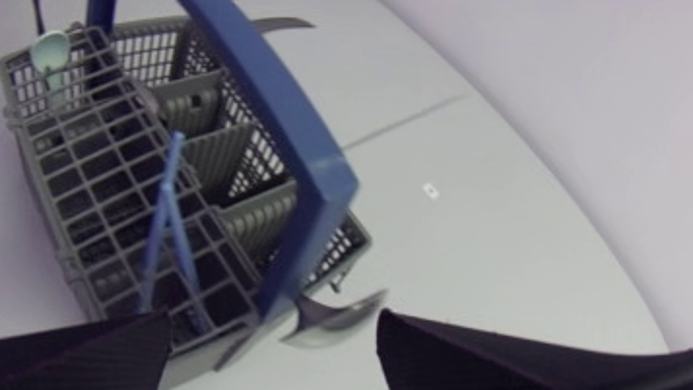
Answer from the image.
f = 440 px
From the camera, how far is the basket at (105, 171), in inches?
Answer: 8.0 inches.
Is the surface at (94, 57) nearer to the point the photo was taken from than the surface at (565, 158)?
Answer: Yes.
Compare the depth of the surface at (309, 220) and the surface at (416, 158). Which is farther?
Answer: The surface at (416, 158).
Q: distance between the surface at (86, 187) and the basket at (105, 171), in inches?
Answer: 0.8 inches.
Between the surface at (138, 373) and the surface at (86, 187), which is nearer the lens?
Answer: The surface at (138, 373).
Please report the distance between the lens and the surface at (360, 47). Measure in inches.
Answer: 23.5 inches.
